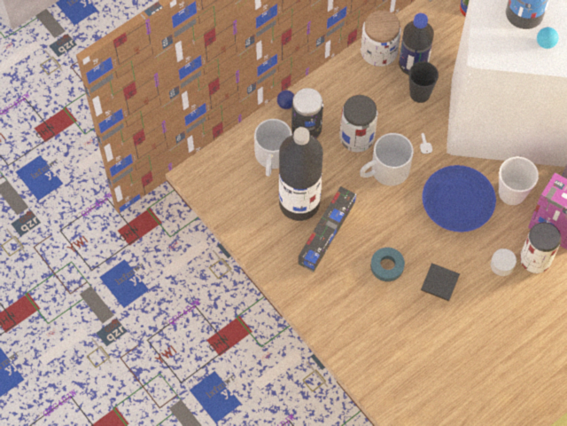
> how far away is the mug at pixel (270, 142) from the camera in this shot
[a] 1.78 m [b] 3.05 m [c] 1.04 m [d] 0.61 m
b
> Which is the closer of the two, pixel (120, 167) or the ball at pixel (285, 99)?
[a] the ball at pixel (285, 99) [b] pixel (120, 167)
a
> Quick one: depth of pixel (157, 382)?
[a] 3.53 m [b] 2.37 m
a
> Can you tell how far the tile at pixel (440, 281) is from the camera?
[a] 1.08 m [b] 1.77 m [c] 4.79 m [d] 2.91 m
d
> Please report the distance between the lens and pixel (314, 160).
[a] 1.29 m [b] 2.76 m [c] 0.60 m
b
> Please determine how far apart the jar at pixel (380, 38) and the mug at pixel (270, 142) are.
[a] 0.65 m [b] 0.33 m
b
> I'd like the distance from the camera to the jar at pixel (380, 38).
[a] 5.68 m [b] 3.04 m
b
